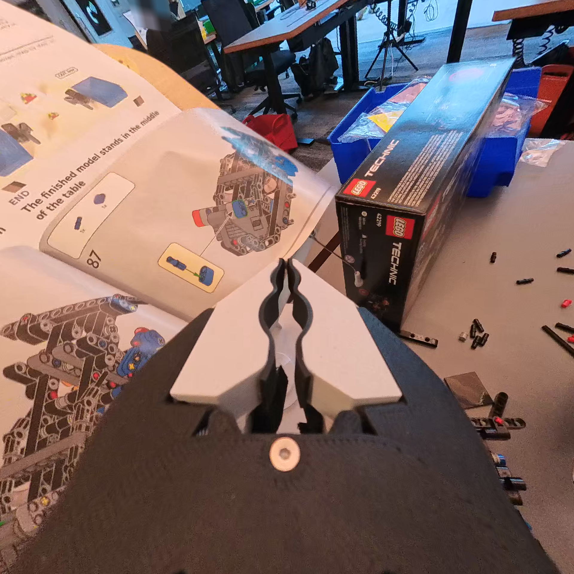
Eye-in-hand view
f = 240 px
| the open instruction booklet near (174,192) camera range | 6.3 in |
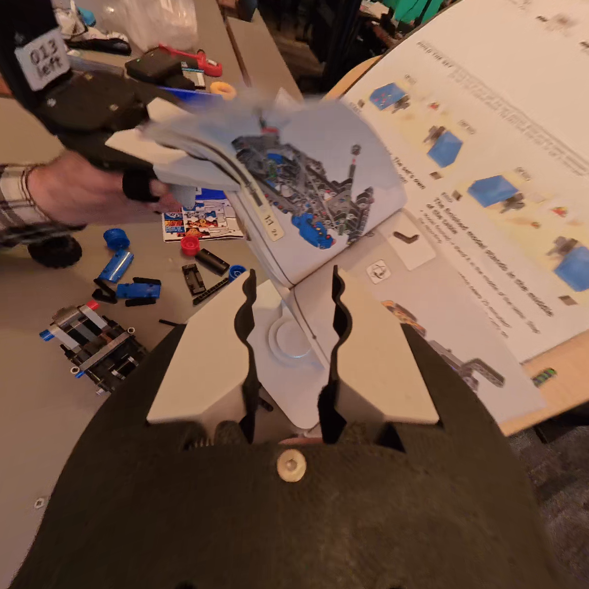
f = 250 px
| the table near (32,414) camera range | 11.1 in |
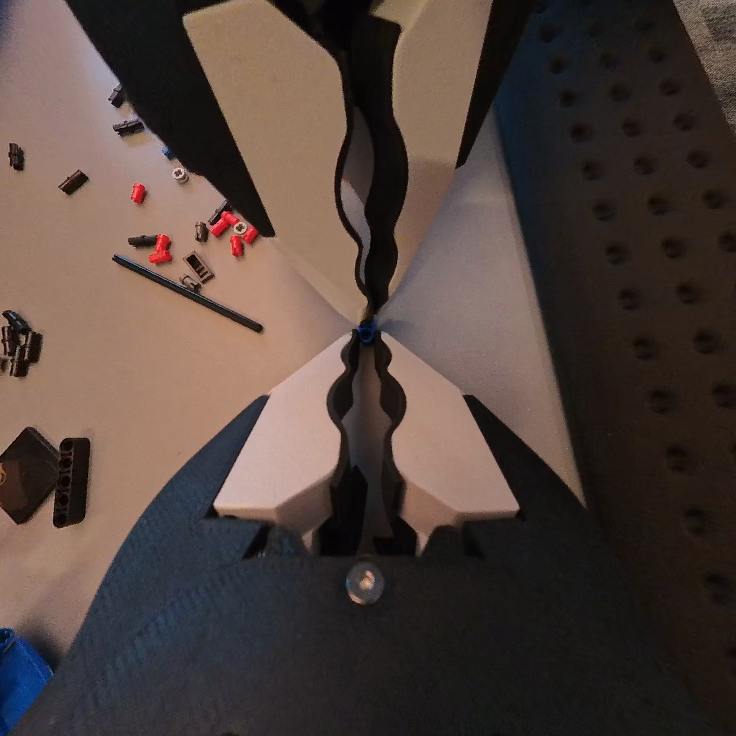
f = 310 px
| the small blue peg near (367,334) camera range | 5.9 in |
